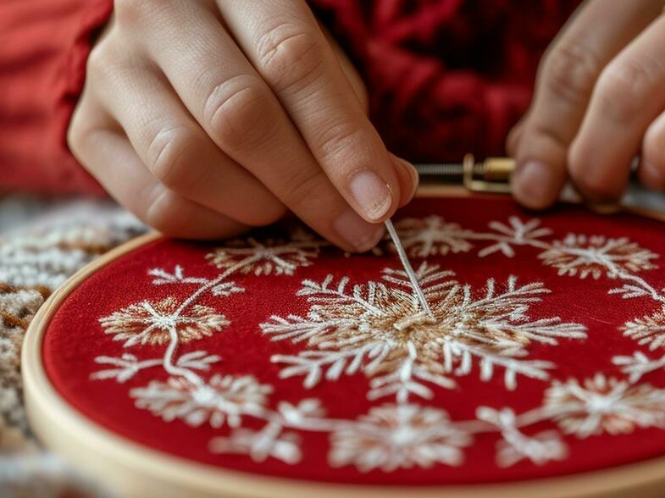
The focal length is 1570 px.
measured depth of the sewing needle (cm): 42.6
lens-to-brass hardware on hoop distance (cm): 49.3
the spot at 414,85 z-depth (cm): 50.3
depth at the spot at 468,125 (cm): 51.3
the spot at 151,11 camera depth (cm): 44.2
